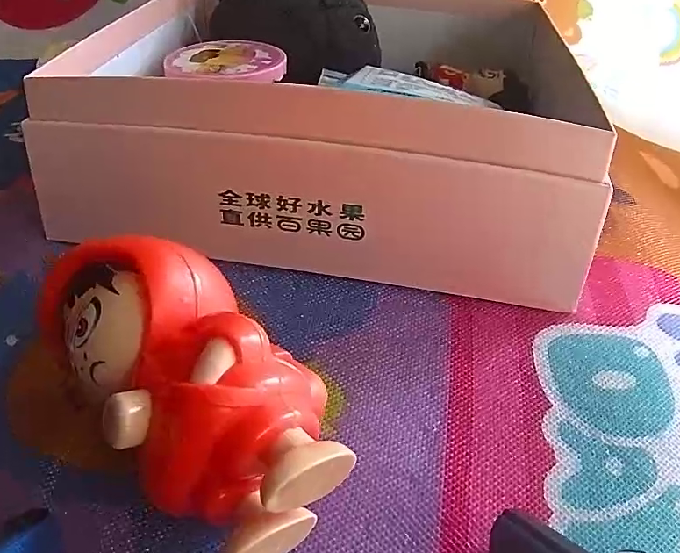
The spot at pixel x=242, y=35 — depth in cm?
approximately 31.0 centimeters
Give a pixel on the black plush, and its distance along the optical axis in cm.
x=290, y=25, 30.5 centimeters
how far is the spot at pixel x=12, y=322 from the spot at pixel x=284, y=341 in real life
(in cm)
approximately 9.3 centimeters
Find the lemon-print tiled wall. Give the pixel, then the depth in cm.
not in frame
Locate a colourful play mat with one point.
x=659, y=384
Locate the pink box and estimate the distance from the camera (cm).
x=317, y=201, 20.9 centimeters
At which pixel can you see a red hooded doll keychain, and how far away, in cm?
x=196, y=384, 12.6 centimeters
